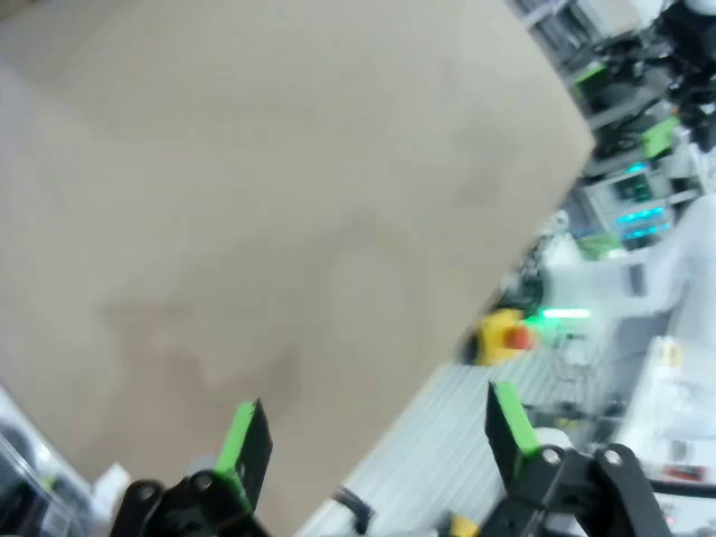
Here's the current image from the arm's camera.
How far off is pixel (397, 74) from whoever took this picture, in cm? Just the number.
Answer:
45.6
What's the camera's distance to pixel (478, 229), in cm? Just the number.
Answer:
48.7
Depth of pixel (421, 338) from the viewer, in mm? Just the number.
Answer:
425
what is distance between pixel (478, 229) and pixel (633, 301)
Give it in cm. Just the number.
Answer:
33.2
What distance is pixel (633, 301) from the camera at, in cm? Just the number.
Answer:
56.6
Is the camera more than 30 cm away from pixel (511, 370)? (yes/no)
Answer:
yes
